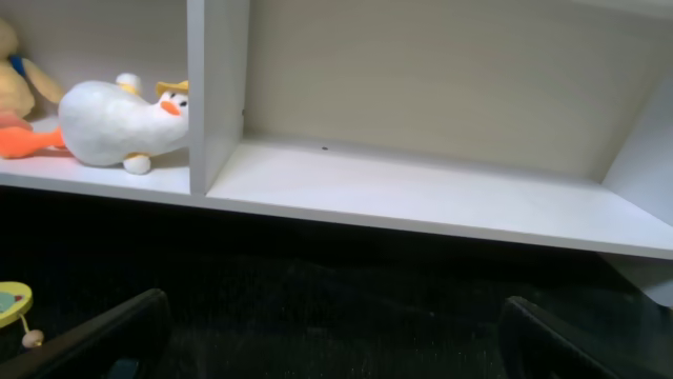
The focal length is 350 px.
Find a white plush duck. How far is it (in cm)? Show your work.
Position in the image: (118, 123)
Edges: (89, 165), (100, 81)
Span in the image = √((100 − 89)² + (165 − 81)²) = 85 px
True span ≈ 8.1 cm
Depth = focal length × true span ÷ span in the image = 350 × 8.1 ÷ 85 = 33.4 cm
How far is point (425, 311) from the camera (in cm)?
35.2
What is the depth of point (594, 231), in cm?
38.6
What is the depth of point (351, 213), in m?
0.334
